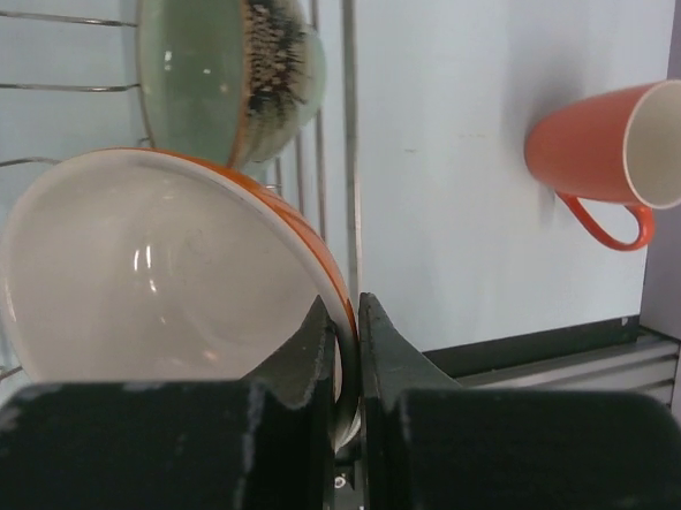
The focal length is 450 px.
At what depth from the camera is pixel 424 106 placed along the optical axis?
336 mm

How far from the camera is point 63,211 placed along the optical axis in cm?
13.7

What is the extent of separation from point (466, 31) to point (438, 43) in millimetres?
26

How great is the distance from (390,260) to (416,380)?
10.77 inches

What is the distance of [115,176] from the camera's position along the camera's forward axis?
0.133 m

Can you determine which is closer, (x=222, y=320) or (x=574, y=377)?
(x=222, y=320)

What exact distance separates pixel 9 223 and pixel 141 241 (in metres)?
0.041

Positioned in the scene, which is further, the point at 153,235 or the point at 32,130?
the point at 32,130

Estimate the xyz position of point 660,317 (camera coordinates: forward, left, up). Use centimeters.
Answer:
(49.0, -35.9, -7.0)

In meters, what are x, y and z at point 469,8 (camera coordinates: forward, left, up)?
(0.333, -0.097, 0.186)

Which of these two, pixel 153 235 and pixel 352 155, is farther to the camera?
pixel 352 155

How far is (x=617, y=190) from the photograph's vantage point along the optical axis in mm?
292

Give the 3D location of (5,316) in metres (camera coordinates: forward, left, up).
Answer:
(0.146, 0.108, -0.020)

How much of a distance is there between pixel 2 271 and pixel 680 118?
0.380 meters

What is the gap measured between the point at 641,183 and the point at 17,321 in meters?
0.361

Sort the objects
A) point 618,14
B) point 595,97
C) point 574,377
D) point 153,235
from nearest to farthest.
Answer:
1. point 153,235
2. point 595,97
3. point 618,14
4. point 574,377

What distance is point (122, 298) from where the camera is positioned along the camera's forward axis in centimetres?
16.6

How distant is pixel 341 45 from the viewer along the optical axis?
30.7 centimetres

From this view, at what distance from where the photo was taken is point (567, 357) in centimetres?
44.1

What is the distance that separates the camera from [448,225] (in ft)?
1.185

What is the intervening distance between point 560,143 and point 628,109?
58 millimetres

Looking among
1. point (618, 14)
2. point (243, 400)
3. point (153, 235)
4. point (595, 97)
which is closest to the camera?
point (243, 400)

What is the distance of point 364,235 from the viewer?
1.113ft
